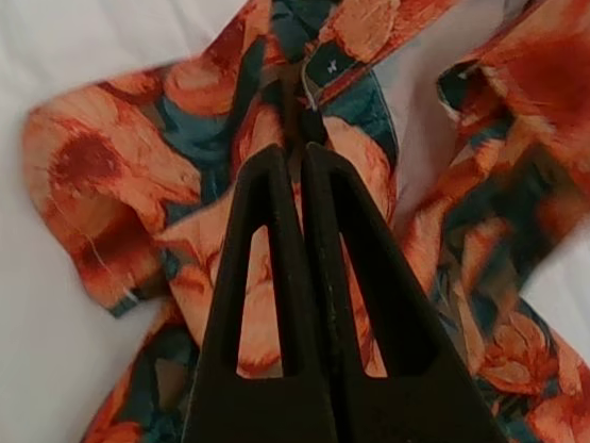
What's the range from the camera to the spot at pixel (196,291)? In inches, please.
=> It's 13.5 inches away.
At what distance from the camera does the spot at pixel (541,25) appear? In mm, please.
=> Estimated at 255 millimeters.
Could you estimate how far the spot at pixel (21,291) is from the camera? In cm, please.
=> Estimated at 32.4 centimeters.
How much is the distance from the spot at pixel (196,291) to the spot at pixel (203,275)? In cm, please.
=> Roughly 1.0 centimeters.
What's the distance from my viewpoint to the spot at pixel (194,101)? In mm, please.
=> Its depth is about 407 millimeters.
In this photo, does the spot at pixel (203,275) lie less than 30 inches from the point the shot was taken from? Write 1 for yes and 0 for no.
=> 1
